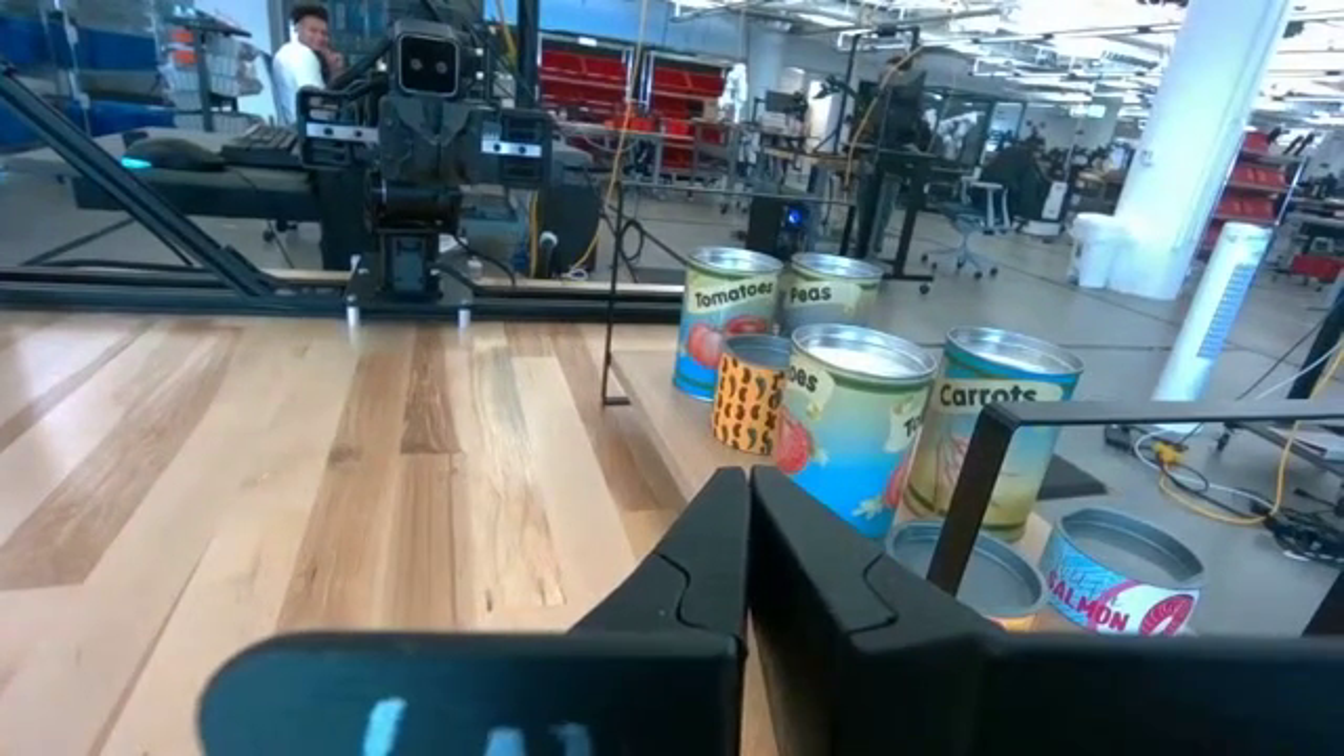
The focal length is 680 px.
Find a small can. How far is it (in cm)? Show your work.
Location: (748, 393)
Edges: (738, 449), (760, 334)
Size in the image = sqrt((760 - 738)**2 + (449 - 334)**2) = 117 px
Real size ~ 7.9 cm
Distance = focal length * real size / size in the image = 680 * 7.9 / 117 = 45.9 cm
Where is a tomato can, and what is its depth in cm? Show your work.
Location: (731, 316)
Edges: (681, 319), (769, 330)
Size in the image = sqrt((769 - 681)**2 + (330 - 319)**2) = 89 px
Real size ~ 6.3 cm
Distance = focal length * real size / size in the image = 680 * 6.3 / 89 = 48.1 cm
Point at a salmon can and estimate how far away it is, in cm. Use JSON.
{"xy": [1120, 572], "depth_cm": 30.1}
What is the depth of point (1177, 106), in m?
4.284
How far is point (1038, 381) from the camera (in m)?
0.333
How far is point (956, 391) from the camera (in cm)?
35.2
